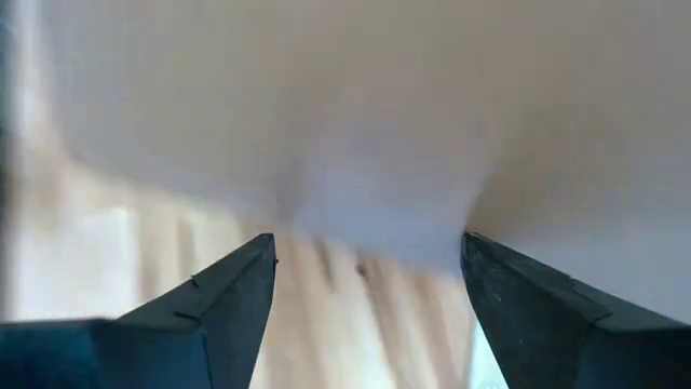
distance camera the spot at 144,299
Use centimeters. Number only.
28
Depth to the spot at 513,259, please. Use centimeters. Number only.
9
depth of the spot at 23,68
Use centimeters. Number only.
33
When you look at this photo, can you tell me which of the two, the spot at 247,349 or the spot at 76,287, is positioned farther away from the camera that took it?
spot at 76,287
